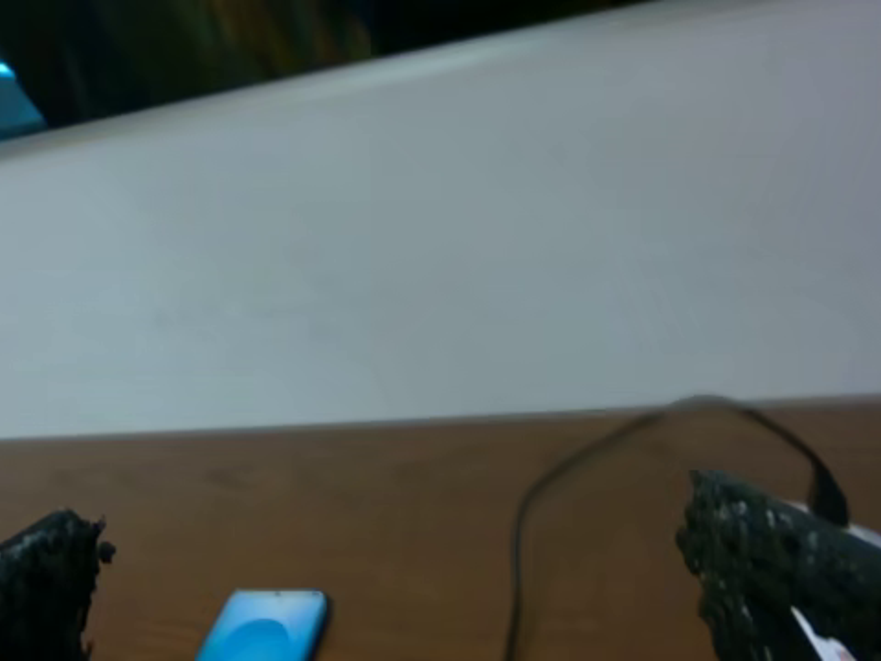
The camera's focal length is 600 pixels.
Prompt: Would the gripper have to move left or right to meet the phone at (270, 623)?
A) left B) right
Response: A

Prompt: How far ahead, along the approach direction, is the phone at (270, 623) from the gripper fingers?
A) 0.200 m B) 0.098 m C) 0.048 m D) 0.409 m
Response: A

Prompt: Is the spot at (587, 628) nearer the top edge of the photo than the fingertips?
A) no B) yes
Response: A

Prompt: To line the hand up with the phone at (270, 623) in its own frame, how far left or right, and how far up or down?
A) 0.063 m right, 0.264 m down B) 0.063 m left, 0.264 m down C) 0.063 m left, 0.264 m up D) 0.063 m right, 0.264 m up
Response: B

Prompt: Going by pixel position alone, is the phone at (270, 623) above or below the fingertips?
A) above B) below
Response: B

